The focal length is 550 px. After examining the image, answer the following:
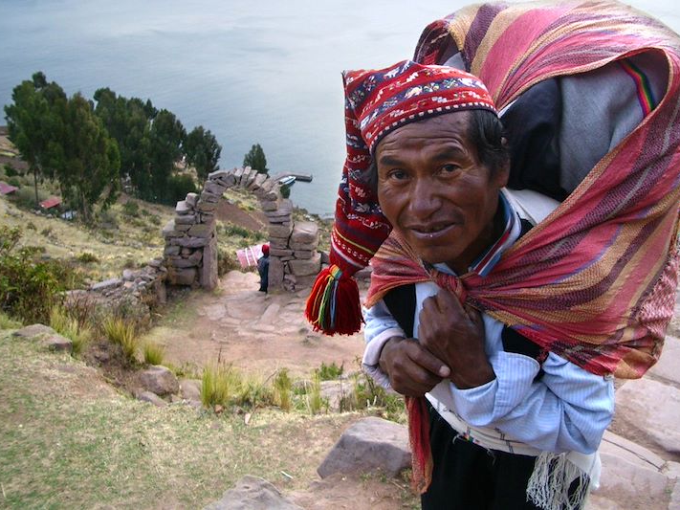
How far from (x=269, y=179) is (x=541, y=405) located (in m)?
9.59

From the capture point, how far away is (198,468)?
307 cm

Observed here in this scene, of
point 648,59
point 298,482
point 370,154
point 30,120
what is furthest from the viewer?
point 30,120

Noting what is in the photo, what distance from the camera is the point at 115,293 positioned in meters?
9.03

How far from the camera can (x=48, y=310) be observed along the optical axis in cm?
562

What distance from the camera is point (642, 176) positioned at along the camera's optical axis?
3.60ft

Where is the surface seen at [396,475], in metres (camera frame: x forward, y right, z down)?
(2.86, 0.29, 1.14)

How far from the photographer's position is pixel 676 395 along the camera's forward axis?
350 cm

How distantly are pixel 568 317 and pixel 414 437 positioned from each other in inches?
27.5

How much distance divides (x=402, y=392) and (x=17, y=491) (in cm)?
230

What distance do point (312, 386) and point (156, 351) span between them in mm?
1947

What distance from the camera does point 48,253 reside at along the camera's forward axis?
12311 mm

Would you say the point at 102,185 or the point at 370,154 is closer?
the point at 370,154

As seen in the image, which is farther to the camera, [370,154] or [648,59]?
[370,154]

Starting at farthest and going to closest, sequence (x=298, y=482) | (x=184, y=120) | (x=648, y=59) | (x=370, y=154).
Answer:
1. (x=184, y=120)
2. (x=298, y=482)
3. (x=370, y=154)
4. (x=648, y=59)

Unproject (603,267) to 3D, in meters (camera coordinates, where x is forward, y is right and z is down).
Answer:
(1.11, 0.53, 0.03)

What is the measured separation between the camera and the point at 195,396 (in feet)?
16.3

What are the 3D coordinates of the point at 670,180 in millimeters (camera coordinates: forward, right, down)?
(1113, 669, -151)

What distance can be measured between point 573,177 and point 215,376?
11.7 feet

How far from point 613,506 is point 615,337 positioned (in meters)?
1.82

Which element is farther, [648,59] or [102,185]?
[102,185]

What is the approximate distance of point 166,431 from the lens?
11.2 feet

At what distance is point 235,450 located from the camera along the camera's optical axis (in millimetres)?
3299
